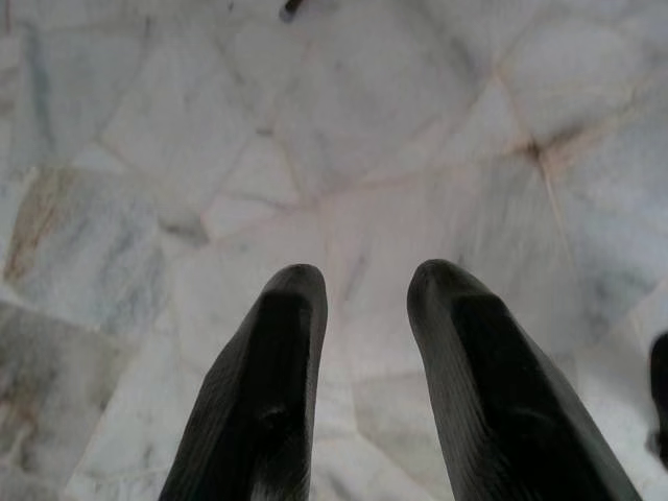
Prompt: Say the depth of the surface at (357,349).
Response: 0.718 metres.

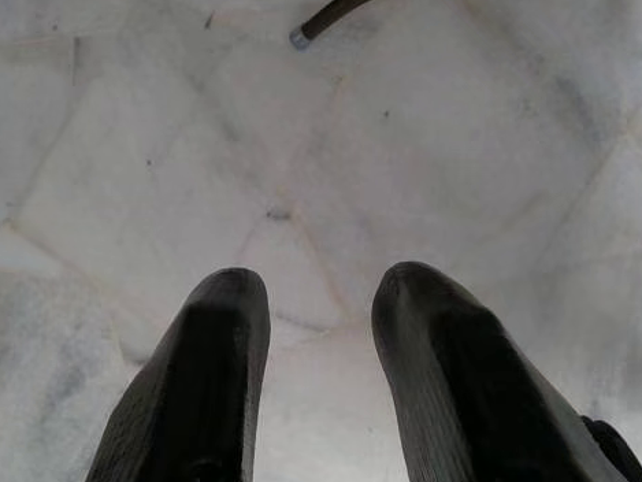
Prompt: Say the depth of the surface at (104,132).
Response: 0.784 metres.

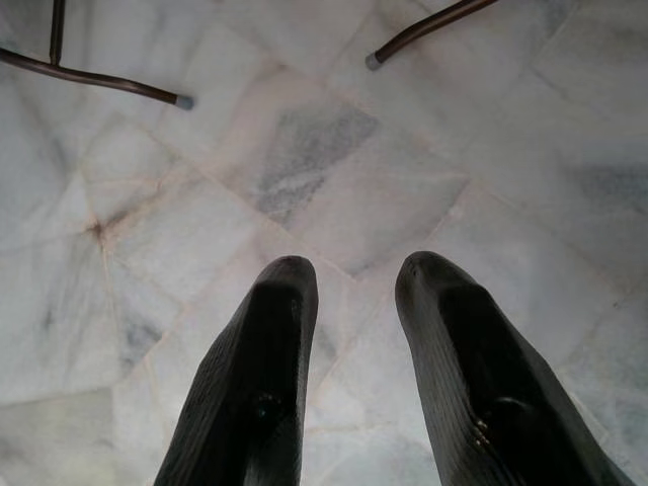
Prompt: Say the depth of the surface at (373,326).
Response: 0.693 metres.

